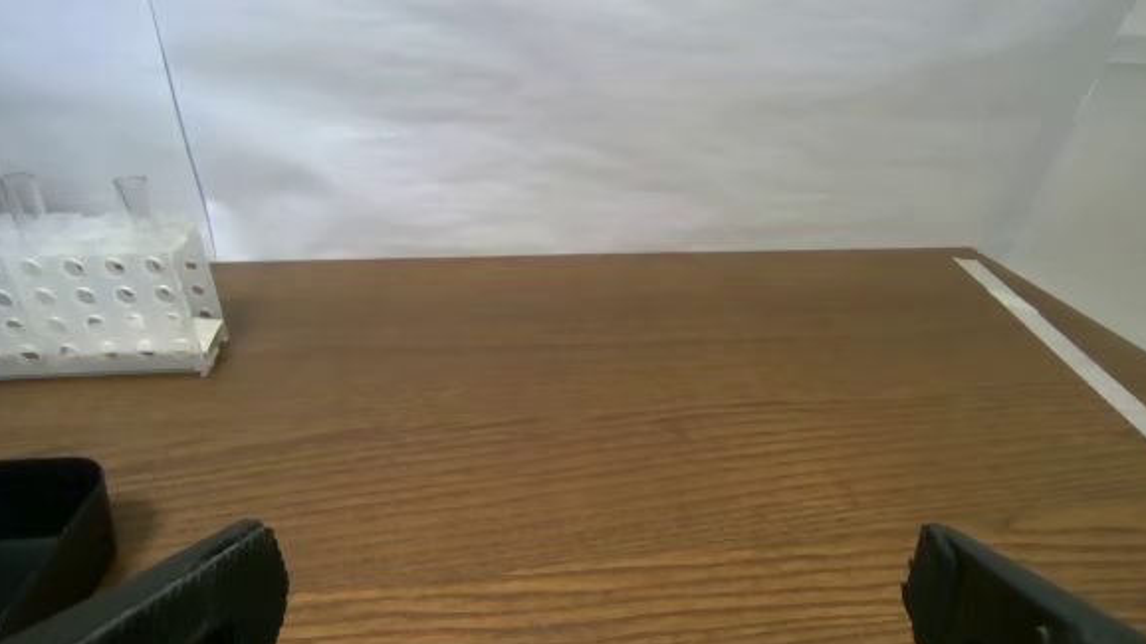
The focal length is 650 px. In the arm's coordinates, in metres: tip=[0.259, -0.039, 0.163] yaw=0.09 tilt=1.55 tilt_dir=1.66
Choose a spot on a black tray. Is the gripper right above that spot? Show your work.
Black tray: pixel (16, 532)
Where the gripper would land: below the picture
Offset right in the picture ≈ -0.270 m
Offset up in the picture ≈ 0.151 m
Picture right, in the arm's axes = (cos(yaw), sin(yaw)) = (cos(0.09), sin(0.09)) = (0.996, 0.090)
Picture up, in the arm's axes = (-sin(yaw), cos(yaw)) = (-0.090, 0.996)
Move = offset right · picture right + offset up · picture up = -0.270 · (0.996, 0.090) + 0.151 · (-0.090, 0.996) = (-0.283, 0.126) m
Target = tip + move = (0.259, -0.039) + (-0.283, 0.126) = (-0.024, 0.087) m
Length of the move = √((-0.283)² + 0.126²) = 0.310 m
Lined up (within 0.02 m)? 0.310 ≥ 0.02, so no
